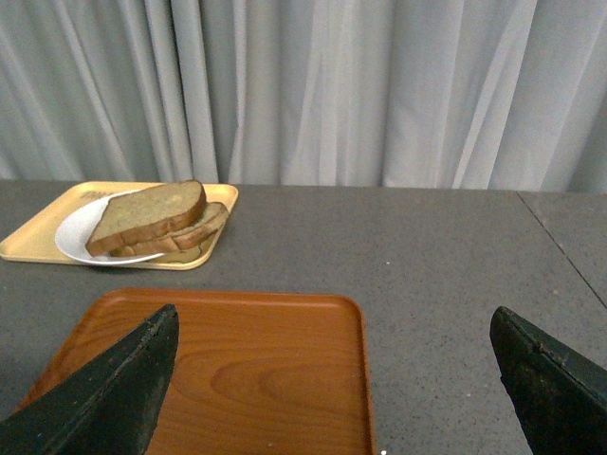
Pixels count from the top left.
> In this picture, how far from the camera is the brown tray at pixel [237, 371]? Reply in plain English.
From where the picture was taken, the brown tray at pixel [237, 371] is about 36.4 centimetres away.
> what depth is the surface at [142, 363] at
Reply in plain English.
The surface at [142, 363] appears at a camera distance of 8.0 centimetres.
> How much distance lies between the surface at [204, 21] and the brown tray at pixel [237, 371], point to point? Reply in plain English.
The distance from the surface at [204, 21] to the brown tray at pixel [237, 371] is 49.5 centimetres.
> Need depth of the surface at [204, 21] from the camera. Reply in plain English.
The camera sees the surface at [204, 21] at a depth of 55.7 centimetres.
